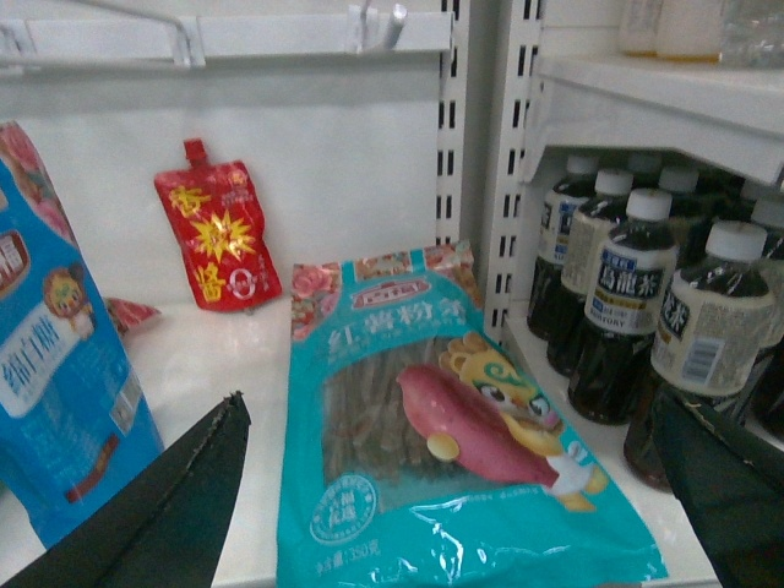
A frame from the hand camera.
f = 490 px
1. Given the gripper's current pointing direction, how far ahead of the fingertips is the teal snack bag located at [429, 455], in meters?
roughly 0.138 m
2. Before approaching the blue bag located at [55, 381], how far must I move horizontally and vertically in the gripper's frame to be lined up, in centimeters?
left: 19.8 cm and down: 10.0 cm
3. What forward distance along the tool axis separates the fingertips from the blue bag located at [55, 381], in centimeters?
roughly 13.6 cm
